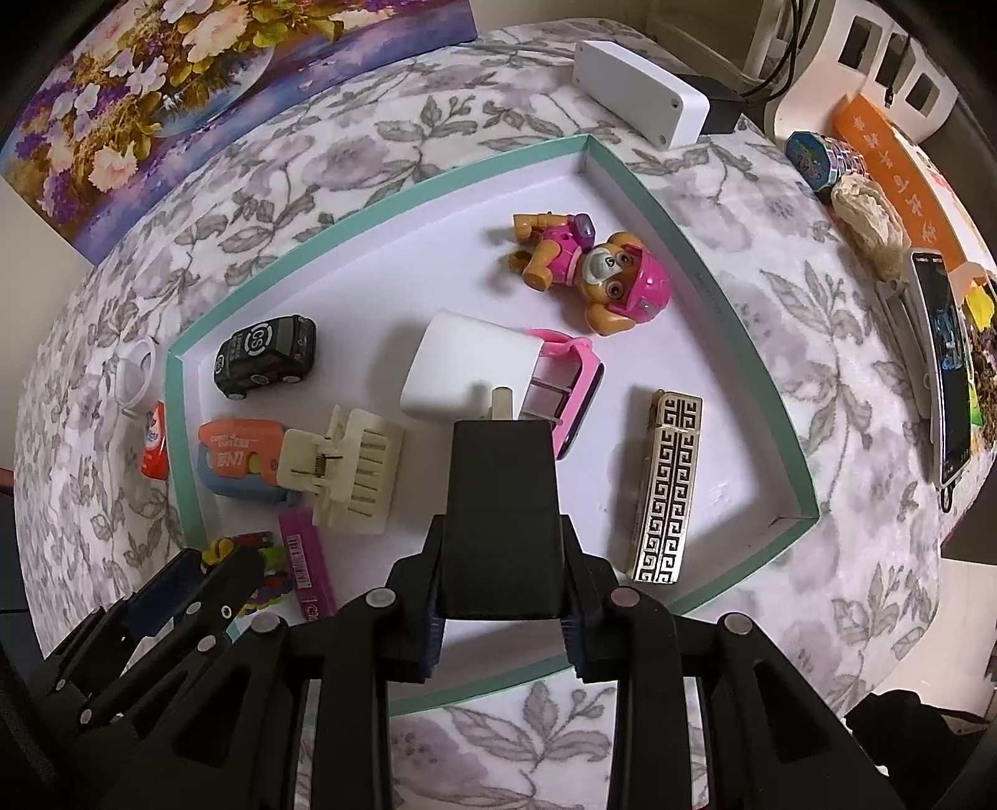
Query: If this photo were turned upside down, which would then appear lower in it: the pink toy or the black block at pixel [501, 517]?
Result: the pink toy
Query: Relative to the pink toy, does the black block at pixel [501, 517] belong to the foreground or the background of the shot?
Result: the foreground
